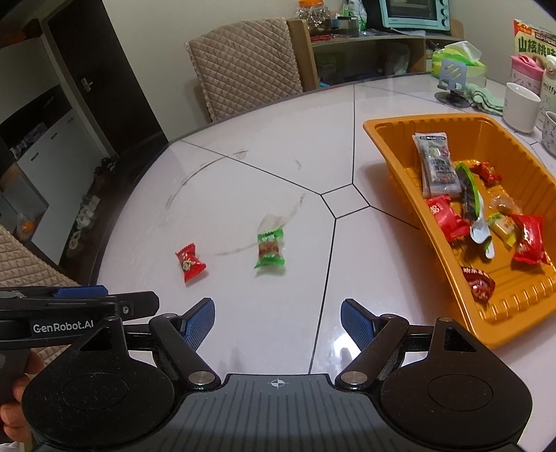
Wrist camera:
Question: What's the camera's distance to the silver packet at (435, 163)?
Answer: Approx. 251 millimeters.

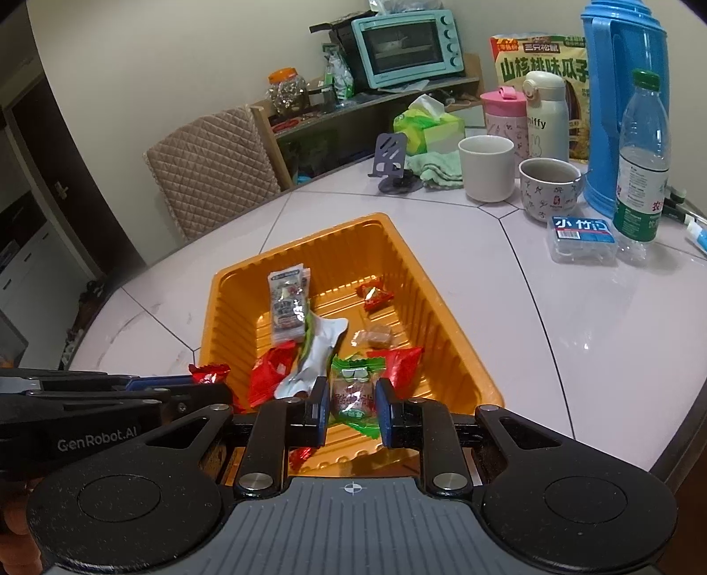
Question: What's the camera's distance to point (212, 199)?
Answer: Approx. 1142 millimeters.

